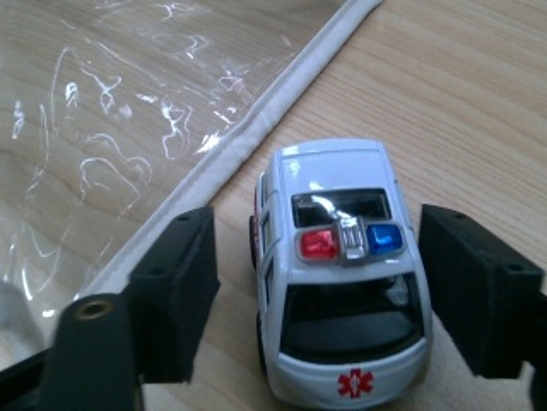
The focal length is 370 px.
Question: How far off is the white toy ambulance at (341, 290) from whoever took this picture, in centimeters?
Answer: 7.8 centimeters.

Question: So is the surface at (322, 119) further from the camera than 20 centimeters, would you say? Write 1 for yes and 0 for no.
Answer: 0

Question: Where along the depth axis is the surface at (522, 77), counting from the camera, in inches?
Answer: Roughly 5.9 inches from the viewpoint.

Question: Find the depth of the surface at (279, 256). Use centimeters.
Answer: That's 7.8 centimeters.

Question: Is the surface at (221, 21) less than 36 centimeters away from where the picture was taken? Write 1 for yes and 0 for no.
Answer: 1

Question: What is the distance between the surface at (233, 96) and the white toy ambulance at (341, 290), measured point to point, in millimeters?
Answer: roughly 98 millimeters

